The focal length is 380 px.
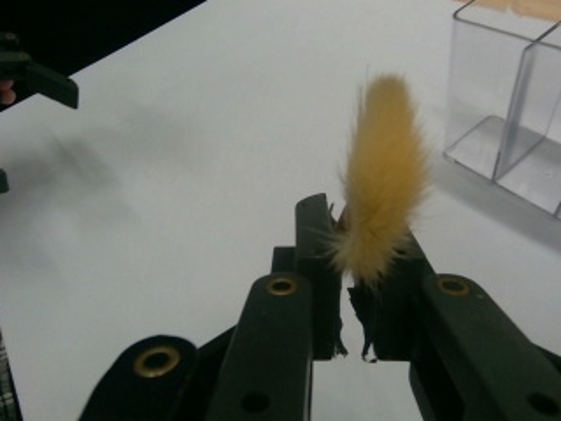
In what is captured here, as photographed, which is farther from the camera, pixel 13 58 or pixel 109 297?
pixel 13 58

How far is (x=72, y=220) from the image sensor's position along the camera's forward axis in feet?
1.073

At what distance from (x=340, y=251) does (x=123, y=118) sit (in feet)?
1.257

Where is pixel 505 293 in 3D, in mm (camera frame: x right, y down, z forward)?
(121, 45, 197)

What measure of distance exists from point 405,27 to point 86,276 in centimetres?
37.1

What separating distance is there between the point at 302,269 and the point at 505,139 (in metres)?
0.184

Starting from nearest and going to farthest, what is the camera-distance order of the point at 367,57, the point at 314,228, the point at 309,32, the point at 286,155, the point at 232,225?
the point at 314,228 < the point at 232,225 < the point at 286,155 < the point at 367,57 < the point at 309,32

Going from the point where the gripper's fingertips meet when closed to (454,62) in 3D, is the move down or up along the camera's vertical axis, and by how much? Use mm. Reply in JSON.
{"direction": "up", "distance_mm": 89}

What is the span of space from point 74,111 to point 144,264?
0.255 meters

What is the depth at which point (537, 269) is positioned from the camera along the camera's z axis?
20.0 cm

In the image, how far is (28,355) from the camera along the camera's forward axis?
255 mm

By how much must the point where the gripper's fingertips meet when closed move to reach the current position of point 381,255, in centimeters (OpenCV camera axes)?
(0.4, 0.3, -3.5)

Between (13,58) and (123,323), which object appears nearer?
(123,323)

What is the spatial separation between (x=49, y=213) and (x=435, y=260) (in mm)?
314

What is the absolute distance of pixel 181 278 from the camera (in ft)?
0.861

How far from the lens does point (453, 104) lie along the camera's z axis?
22.7 cm

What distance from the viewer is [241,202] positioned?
29.1cm

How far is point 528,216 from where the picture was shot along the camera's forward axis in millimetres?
221

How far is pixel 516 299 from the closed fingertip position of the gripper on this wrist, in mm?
142

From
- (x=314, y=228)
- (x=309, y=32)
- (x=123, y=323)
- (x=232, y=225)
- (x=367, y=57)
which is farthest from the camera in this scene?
(x=309, y=32)

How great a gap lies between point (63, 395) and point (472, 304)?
0.818 feet

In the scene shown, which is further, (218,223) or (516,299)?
(218,223)

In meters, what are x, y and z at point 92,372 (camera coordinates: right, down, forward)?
(-0.113, 0.098, 0.237)

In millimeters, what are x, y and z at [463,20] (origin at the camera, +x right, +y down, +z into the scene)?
(93, -97, 186)

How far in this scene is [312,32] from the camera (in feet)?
1.379

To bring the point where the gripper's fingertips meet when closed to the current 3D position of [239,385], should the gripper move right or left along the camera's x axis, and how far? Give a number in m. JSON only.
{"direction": "left", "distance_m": 0.022}

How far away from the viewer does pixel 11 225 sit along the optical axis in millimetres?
342
